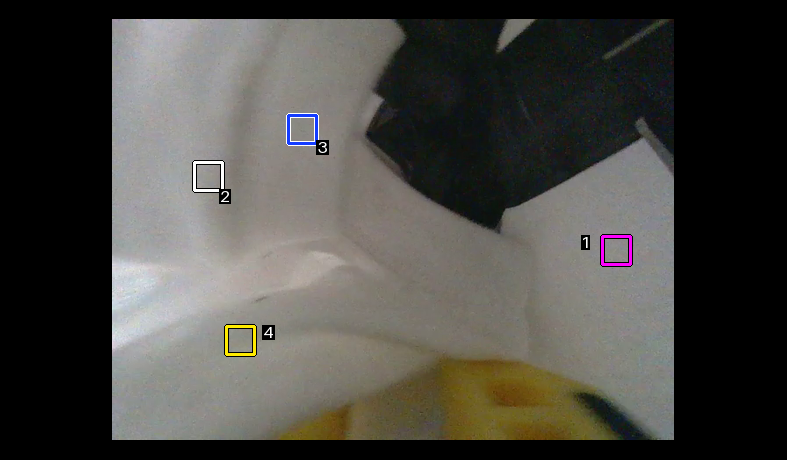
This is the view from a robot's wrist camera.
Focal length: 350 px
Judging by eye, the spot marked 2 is 10.1 centimeters from the camera.
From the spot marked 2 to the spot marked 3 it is 3.2 centimeters.
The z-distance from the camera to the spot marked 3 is 9.6 centimeters.
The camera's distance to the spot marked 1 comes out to 8.1 centimeters.
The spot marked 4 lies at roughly 8.2 centimeters from the camera.
